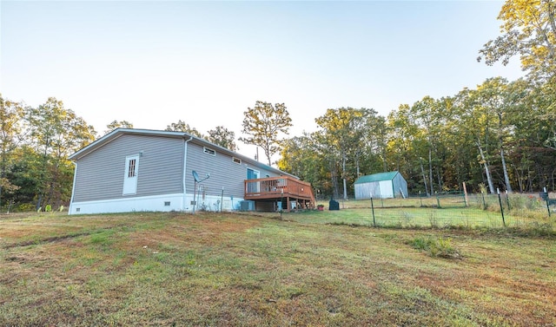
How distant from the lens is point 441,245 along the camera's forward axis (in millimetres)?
4723

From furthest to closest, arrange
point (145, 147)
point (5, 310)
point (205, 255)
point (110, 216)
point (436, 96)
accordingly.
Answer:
point (436, 96) > point (145, 147) > point (110, 216) > point (205, 255) > point (5, 310)

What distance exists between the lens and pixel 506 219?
8.16 metres

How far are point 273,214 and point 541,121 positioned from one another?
32.4m

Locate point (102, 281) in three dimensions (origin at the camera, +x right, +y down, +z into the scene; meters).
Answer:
(-2.11, 1.43, 3.01)

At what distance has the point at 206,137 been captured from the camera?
30.8 meters

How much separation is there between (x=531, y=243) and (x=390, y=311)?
5.60 metres

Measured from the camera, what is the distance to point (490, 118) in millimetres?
28016

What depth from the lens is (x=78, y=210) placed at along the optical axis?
12.3m

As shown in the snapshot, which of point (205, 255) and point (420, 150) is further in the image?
point (420, 150)

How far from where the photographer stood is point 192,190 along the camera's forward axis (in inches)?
413

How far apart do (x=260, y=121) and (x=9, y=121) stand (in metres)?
20.9

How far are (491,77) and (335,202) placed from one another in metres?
24.7

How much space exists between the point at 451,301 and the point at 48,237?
24.3ft

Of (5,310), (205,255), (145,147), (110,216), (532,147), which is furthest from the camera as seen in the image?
(532,147)

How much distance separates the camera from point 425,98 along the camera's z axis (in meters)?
34.2

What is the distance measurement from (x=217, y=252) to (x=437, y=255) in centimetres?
397

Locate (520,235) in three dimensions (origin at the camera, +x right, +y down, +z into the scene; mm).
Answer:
(6074, 1804, 6230)

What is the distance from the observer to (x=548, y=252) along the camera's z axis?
15.6 ft

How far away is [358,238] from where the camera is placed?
605 centimetres

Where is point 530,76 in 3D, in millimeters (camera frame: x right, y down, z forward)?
(11938, -4110, 11781)

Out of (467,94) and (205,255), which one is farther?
(467,94)

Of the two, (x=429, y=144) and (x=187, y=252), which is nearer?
(x=187, y=252)
